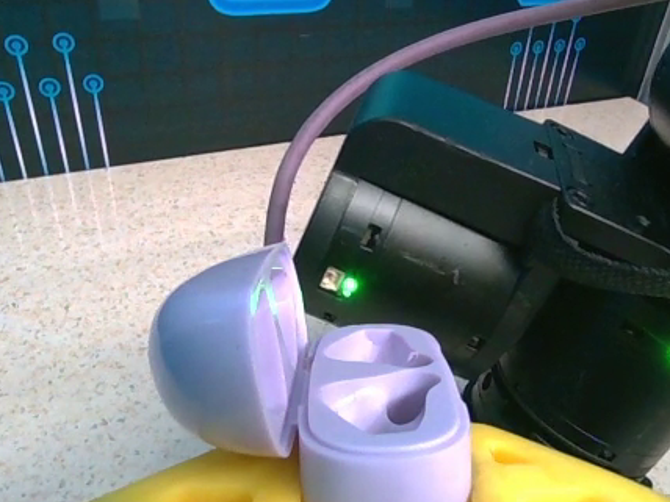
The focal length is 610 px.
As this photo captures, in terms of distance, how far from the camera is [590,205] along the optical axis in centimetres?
13.8

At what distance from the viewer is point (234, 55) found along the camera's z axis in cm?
61.5

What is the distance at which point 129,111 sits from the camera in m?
0.604

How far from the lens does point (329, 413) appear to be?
0.235 feet

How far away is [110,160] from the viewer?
62.2 centimetres

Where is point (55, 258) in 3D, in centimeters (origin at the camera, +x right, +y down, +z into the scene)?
(-22.0, 0.6, 49.6)

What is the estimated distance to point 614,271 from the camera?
131 millimetres

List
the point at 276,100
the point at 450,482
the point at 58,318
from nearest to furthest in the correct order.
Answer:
1. the point at 450,482
2. the point at 58,318
3. the point at 276,100

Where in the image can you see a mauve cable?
[507, 22]

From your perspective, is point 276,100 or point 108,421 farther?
point 276,100

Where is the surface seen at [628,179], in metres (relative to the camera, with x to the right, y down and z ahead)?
(0.080, -0.020, 0.159)

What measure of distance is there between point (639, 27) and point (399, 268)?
0.856 metres

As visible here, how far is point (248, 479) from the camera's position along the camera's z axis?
0.247ft

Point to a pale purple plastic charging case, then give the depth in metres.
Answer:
(382, 469), 0.064 metres

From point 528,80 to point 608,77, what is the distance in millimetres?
152

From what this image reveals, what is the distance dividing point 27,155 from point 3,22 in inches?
4.81

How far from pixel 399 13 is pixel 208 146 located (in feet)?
0.838

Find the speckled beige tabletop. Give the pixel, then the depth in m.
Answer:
(19, 313), 0.444 m

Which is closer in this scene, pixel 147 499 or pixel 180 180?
pixel 147 499

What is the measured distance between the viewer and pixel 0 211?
0.547 meters
